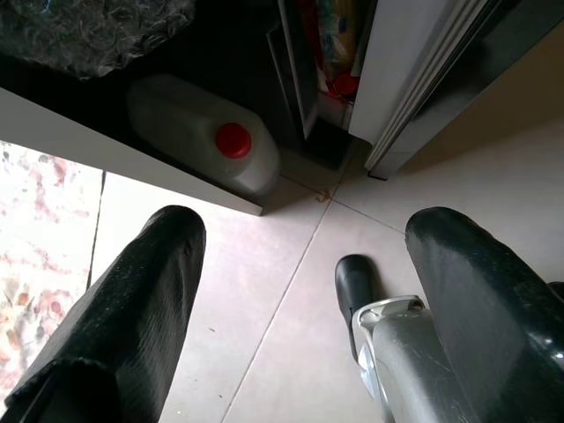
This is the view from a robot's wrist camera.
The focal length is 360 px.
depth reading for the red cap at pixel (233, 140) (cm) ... 44
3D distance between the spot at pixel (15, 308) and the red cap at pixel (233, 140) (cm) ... 63
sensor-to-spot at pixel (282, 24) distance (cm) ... 25
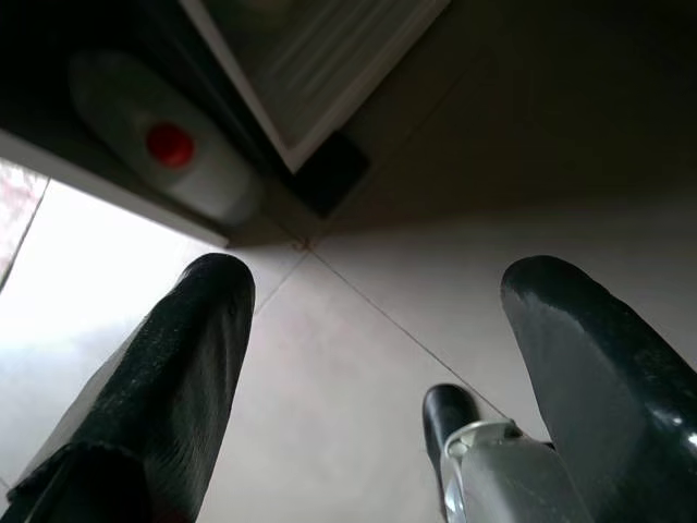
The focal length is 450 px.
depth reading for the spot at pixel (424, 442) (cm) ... 63
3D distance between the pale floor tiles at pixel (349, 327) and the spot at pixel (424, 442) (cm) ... 19
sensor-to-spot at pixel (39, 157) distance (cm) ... 33
